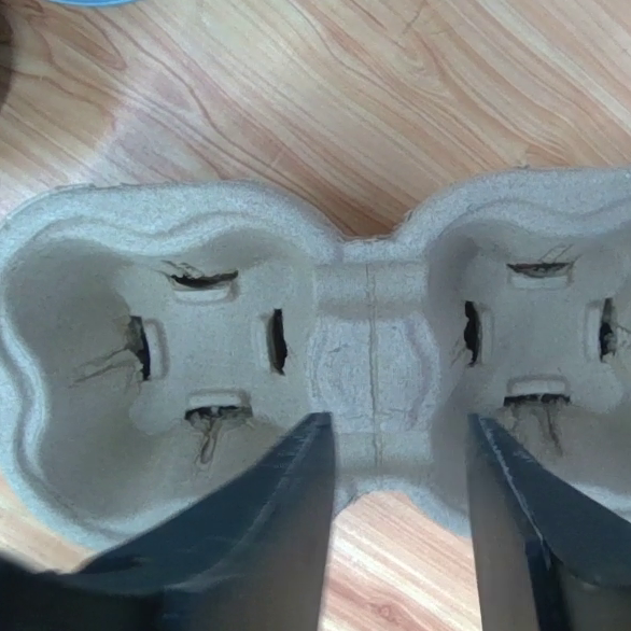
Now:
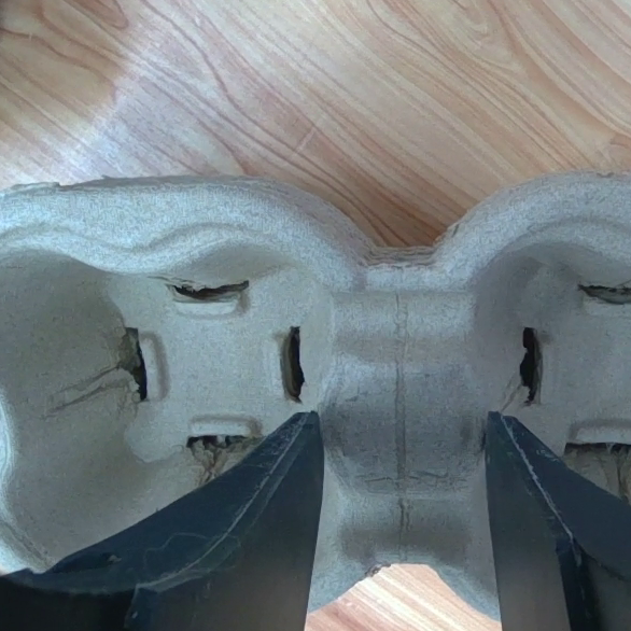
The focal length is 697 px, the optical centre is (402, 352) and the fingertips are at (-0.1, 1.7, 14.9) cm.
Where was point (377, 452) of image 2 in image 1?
[355, 394]
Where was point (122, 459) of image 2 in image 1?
[128, 432]
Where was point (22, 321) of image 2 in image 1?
[50, 305]
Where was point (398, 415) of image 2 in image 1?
[372, 362]
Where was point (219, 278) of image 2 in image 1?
[216, 265]
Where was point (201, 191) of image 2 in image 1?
[212, 186]
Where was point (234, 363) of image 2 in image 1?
[225, 343]
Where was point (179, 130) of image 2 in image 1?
[170, 152]
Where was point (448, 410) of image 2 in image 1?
[411, 356]
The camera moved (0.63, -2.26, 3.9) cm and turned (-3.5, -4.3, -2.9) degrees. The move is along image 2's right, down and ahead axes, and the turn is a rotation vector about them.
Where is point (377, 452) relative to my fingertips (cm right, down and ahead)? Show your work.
In image 1: (355, 394)
Lens distortion: small
Without the rotation = (355, 394) rotated by (3.5, 4.3, 2.9) degrees = (406, 350)
Disparity in y = 350 - 452 = -102 px
Pixels from centre = 350 - 352 = -2 px
Depth = (focal length * move down - pixels from centre * move ahead) / disparity = (697 * (-2.26) - (-2) * 3.9) / (-102) = (-1575.22 - (-7.8)) / (-102) = -1567.42 / (-102) = 15.4 cm
Right of the camera = (x - centre x) * depth / focal length = (377 - 402) * 15.4 / 697 = -0.6 cm
Down from the camera = (y - centre y) * depth / focal length = (452 - 352) * 15.4 / 697 = 2.2 cm
Offset = (right, down, depth) - fingertips = (-0.6, 2.2, 15.4) - (-0.1, 1.7, 14.9) = (-0.5, 0.5, 0.5) cm
Is that point where the fingertips would close? yes
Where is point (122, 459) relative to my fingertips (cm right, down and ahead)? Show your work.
In image 1: (128, 432)
Lens distortion: small
Without the rotation = (128, 432) rotated by (3.5, 4.3, 2.9) degrees = (185, 375)
Disparity in y = 375 - 459 = -84 px
Pixels from centre = 375 - 352 = 23 px
Depth = (focal length * move down - pixels from centre * move ahead) / disparity = (697 * (-2.26) - 23 * 3.9) / (-84) = (-1575.22 - 89.7) / (-84) = -1664.92 / (-84) = 19.8 cm
Right of the camera = (x - centre x) * depth / focal length = (122 - 402) * 19.8 / 697 = -8.0 cm
Down from the camera = (y - centre y) * depth / focal length = (459 - 352) * 19.8 / 697 = 3.0 cm
Offset = (right, down, depth) - fingertips = (-8.0, 3.0, 19.8) - (-0.1, 1.7, 14.9) = (-7.9, 1.3, 4.9) cm
Is that point where the fingertips would close? no
